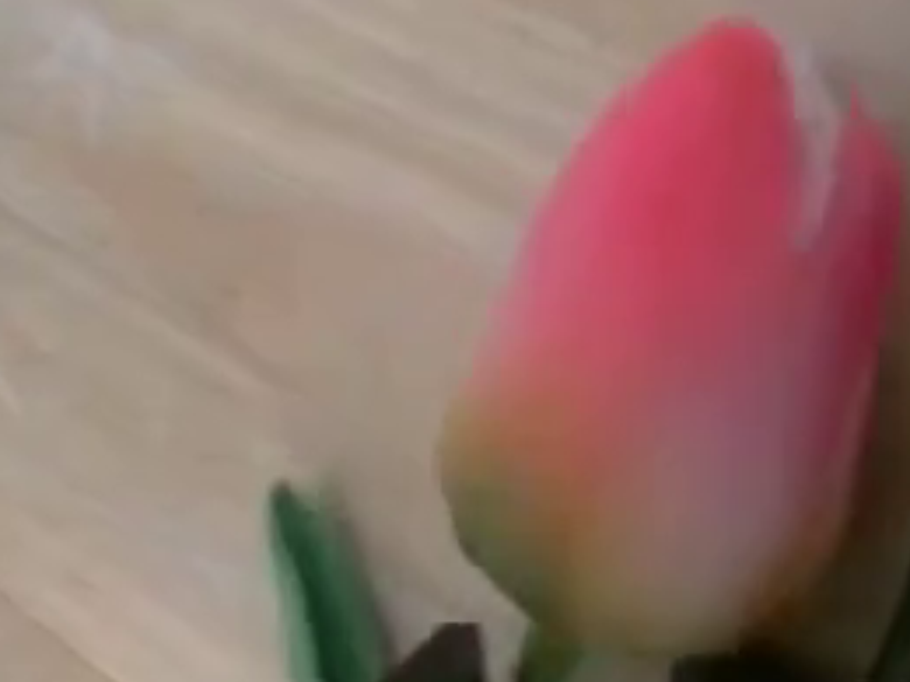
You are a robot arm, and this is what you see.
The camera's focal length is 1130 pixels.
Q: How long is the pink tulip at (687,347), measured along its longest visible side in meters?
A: 0.040 metres
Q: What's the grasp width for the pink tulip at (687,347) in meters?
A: 0.028 metres
